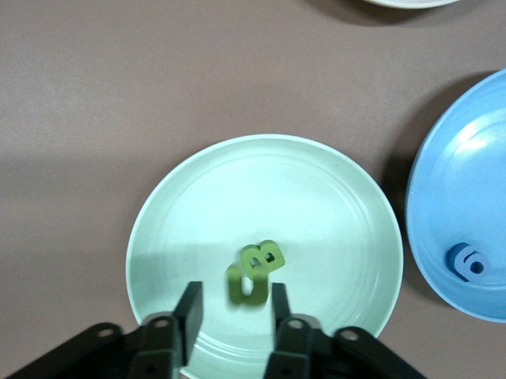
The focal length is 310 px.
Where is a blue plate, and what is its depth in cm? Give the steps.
Position in the image: (455, 208)
Opposite edges: (456, 102), (456, 307)
Size in pixels = 307 - 102 = 205 px
Actual size ≈ 14.4 cm
Depth = focal length · actual size / size in pixels = 310 · 14.4 / 205 = 21.8 cm
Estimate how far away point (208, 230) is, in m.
0.230
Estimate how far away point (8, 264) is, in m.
0.230
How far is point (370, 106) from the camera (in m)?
0.230
